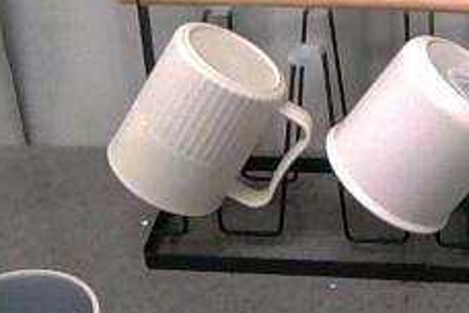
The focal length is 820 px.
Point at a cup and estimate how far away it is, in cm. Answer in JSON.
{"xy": [204, 106], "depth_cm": 47.5}
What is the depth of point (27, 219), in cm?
61.2
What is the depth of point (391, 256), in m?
0.569
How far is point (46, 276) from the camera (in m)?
0.403
